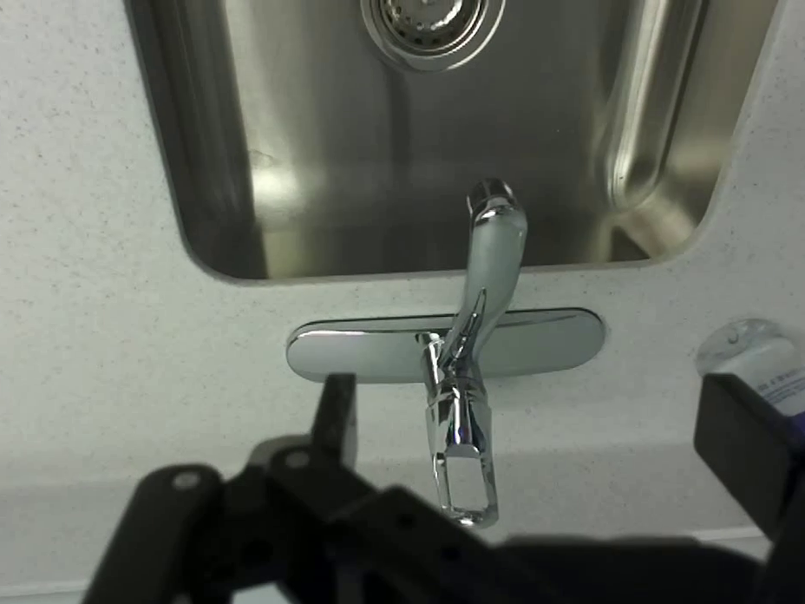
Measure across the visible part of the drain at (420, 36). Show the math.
Physical span ≈ 9.9 cm
Edges: (370, 36), (490, 36)
Span in pixels = 490 − 370 = 120 px
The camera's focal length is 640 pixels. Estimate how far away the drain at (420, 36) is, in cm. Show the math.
Depth = focal length × physical span ÷ span in pixels = 640 × 9.9 ÷ 120 = 52.8 cm
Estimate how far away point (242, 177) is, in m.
0.558
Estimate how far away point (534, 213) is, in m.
0.590
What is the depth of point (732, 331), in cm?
53.0
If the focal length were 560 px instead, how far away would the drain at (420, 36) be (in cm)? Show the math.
Depth = focal length × physical span ÷ span in pixels = 560 × 9.9 ÷ 120 = 46.2 cm
